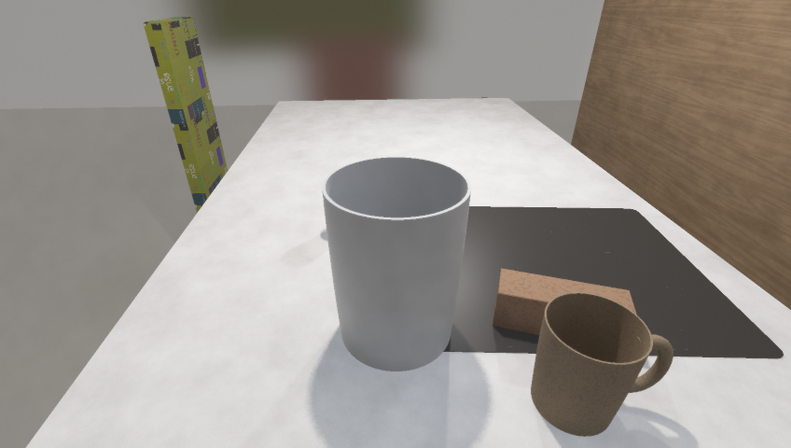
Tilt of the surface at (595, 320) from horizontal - 88 degrees
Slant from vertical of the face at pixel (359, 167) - 1 degree
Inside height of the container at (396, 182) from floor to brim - 156 millimetres
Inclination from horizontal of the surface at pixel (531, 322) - 90 degrees
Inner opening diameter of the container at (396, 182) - 115 millimetres
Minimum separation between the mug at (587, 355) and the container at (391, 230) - 73 millimetres
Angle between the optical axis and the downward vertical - 60 degrees
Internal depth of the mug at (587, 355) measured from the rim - 83 millimetres
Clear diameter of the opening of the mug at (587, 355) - 70 millimetres
